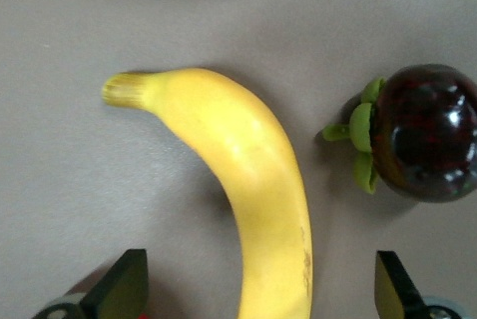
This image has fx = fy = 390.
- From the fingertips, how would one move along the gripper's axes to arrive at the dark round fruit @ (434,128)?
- 0.070 m right, then 0.062 m up, then 0.005 m back
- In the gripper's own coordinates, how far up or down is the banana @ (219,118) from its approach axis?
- 0.064 m up
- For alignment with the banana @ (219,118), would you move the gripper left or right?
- left
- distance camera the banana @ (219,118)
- ~0.171 m
